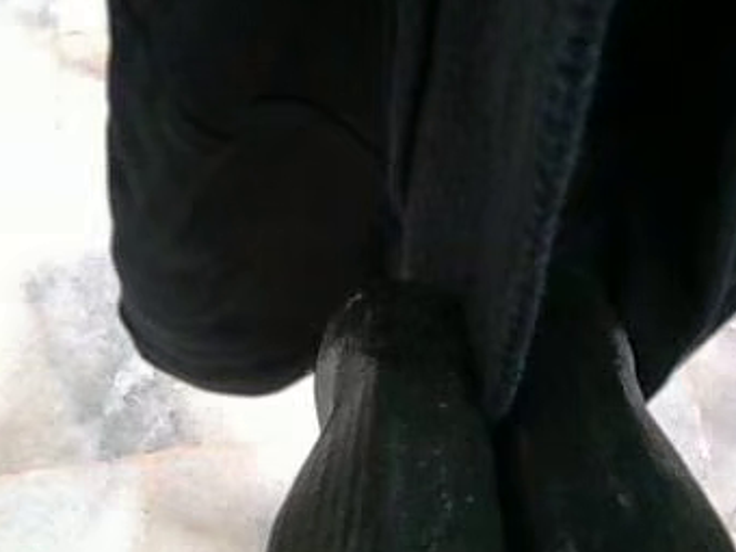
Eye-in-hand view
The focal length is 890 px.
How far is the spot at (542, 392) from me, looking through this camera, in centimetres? 6.6 centimetres
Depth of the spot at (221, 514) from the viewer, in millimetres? 724 millimetres
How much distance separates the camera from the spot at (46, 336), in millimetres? 766 millimetres
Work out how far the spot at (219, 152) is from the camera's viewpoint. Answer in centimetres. 16.3 centimetres
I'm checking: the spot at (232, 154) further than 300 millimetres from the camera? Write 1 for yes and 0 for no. 0
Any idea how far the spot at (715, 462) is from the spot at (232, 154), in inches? 30.3 inches
